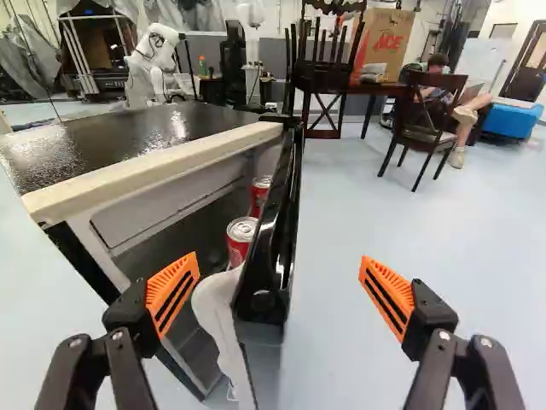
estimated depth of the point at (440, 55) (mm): 2528
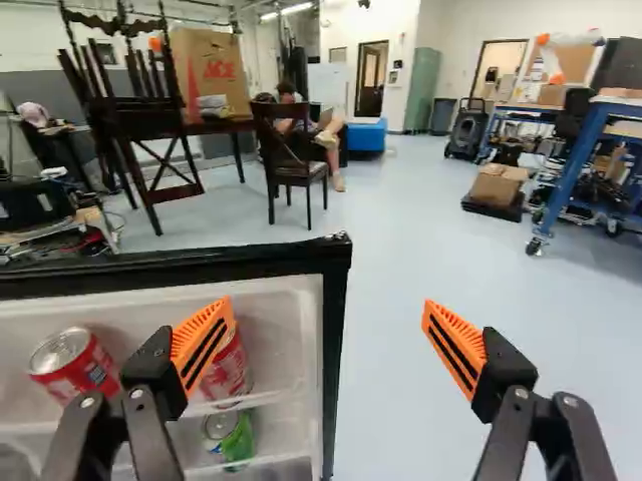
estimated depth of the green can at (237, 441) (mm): 333
